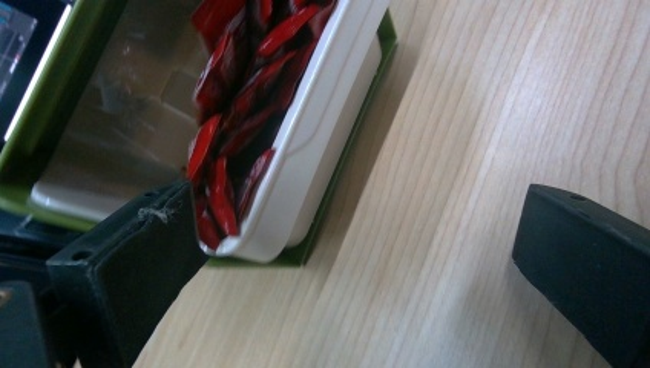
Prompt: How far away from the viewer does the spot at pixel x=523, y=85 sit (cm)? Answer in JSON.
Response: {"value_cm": 12.8}

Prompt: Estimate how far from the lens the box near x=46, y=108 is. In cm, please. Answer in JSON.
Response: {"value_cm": 10.8}

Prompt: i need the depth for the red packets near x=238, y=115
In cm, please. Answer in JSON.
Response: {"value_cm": 12.2}

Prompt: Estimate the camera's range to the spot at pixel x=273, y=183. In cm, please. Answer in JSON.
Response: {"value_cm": 11.9}

